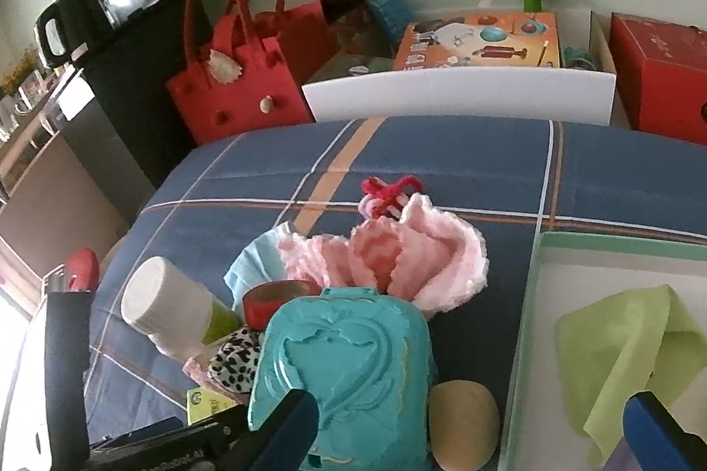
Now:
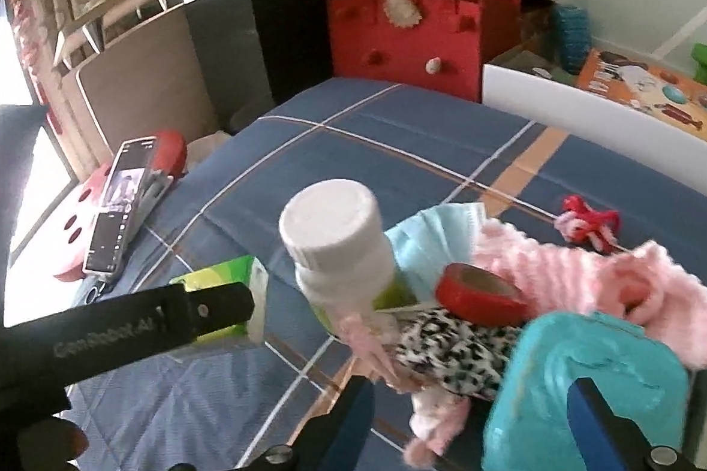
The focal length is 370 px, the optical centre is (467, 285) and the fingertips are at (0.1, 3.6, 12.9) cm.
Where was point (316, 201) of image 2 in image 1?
[138, 283]
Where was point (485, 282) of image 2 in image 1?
[278, 292]
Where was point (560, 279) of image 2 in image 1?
[334, 266]
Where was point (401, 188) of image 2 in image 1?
[243, 233]
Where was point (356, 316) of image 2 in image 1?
[193, 357]
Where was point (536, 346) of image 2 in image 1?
[268, 337]
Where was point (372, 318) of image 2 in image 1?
[204, 354]
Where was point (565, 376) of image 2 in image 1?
[283, 356]
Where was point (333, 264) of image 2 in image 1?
[157, 325]
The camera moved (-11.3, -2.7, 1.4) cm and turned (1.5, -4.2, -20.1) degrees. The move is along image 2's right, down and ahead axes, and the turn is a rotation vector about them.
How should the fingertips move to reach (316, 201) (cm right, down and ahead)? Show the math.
Same point in image 1: (138, 283)
Lens distortion: too large to triangulate
Estimated depth: about 17.2 cm
Right of the camera: about -7.6 cm
Down from the camera: about -4.3 cm
Offset = (right, down, depth) - fingertips = (-7.6, -4.3, 17.2) - (0.1, 3.6, 12.9) = (-7.7, -7.9, 4.3) cm
Between the fingers? no
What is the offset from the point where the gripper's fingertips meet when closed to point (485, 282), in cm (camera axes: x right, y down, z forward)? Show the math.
Same point in image 1: (278, 292)
Lens distortion: too large to triangulate
Estimated depth: about 21.4 cm
Right of the camera = (x - centre x) * depth / focal length = (485 - 467) * 21.4 / 370 = 1.0 cm
Down from the camera = (y - centre y) * depth / focal length = (282 - 285) * 21.4 / 370 = -0.2 cm
Offset = (right, down, depth) - fingertips = (1.0, -0.2, 21.4) - (0.1, 3.6, 12.9) = (0.9, -3.8, 8.5) cm
Between the fingers? no
